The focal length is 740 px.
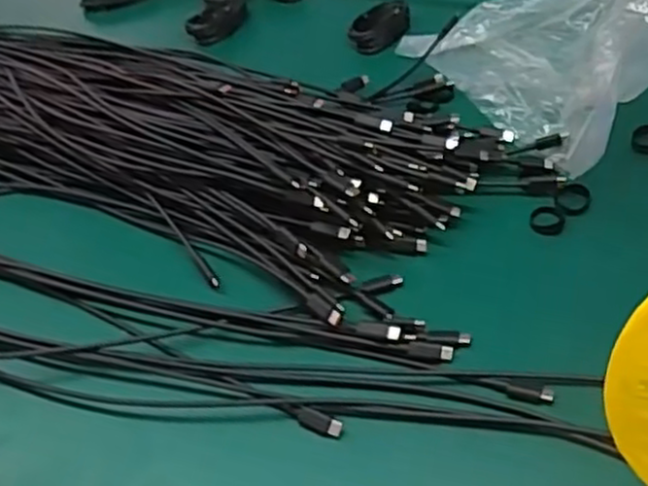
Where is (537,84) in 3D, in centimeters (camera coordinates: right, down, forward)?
(18.2, -13.5, 60.8)

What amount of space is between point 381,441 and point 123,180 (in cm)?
29.8

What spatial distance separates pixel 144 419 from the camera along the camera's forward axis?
47.5 centimetres

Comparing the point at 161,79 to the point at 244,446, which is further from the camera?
the point at 161,79

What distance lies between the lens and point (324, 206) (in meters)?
0.518

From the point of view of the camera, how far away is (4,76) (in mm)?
688

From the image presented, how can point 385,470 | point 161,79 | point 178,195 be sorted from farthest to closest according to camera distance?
point 161,79 > point 178,195 > point 385,470

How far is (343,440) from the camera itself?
16.74 inches

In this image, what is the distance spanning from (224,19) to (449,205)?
1.251 ft

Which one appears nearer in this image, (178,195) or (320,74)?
(178,195)

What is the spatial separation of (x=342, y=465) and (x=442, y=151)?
247mm

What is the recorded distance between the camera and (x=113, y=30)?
852 mm

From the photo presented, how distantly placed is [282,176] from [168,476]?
20.2cm

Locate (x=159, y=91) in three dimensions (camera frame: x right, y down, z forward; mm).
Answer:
(-127, -121, 626)

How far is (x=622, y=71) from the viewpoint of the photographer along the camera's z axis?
1.510 feet

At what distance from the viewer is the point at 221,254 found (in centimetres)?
53.7

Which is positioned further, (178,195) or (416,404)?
(178,195)

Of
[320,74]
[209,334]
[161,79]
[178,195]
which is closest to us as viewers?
[209,334]

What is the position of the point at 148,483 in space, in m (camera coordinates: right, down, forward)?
(-0.098, 0.138, 0.447)

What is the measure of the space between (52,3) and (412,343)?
69.0cm

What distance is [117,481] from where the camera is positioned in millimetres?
452

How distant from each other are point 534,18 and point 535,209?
23.1 centimetres

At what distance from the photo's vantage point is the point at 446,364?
1.471ft
